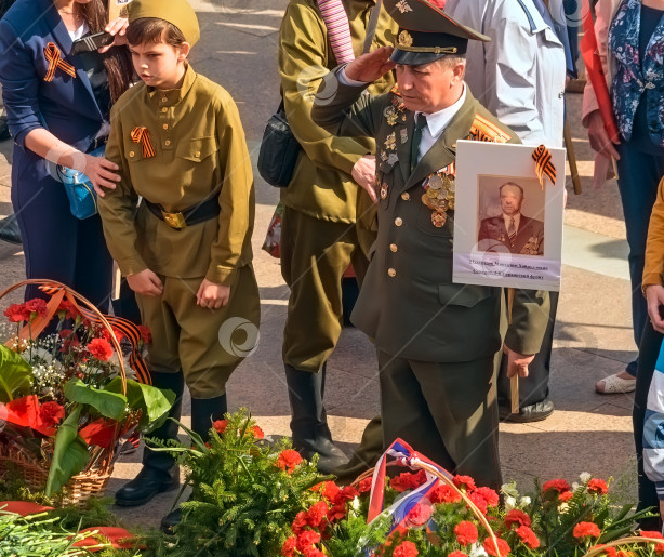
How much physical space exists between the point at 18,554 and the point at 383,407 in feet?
6.62

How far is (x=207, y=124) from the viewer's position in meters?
8.95

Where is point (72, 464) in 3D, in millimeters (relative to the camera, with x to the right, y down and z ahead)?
(-806, 579, 8102)

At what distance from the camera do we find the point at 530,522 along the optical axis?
7197 mm

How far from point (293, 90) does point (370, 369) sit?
8.51 ft

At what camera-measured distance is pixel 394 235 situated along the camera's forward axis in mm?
8237

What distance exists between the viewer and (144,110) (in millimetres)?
9054

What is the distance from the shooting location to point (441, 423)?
858 centimetres

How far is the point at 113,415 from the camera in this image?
8.21m

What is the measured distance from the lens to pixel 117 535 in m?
7.84

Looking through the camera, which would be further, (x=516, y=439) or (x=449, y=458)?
(x=516, y=439)

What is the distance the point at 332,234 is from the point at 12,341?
1342 millimetres

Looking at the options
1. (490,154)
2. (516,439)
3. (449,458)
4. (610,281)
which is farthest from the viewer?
(610,281)

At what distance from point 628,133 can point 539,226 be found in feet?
9.16

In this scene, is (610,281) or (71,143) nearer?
(71,143)

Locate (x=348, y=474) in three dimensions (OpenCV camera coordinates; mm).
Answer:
(63, 739, 9840)

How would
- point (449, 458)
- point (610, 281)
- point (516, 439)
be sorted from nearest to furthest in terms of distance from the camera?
point (449, 458) < point (516, 439) < point (610, 281)

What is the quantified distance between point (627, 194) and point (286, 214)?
60.9 inches

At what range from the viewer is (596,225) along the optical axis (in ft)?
46.6

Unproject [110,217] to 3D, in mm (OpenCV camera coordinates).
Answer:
(-791, -217, 9311)

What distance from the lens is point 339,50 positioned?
9.30 meters

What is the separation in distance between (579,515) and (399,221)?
1284mm

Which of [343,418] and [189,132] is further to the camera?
[343,418]
